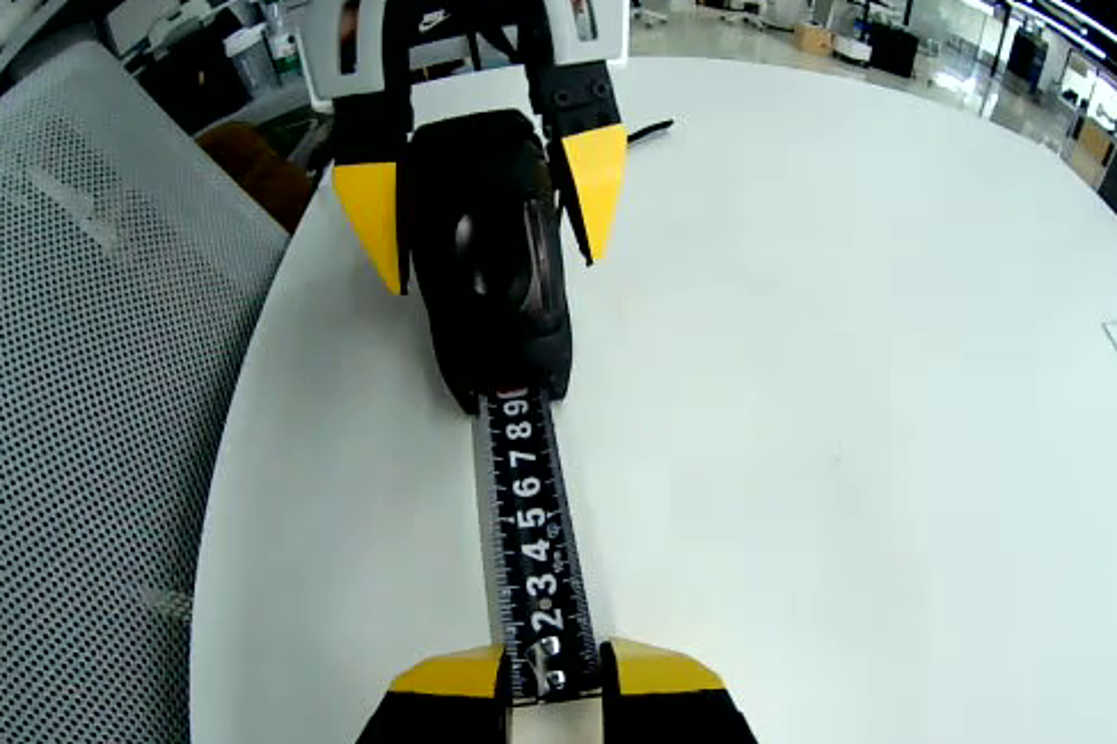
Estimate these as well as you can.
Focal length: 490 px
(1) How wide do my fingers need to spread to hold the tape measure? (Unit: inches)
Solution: ~1 in
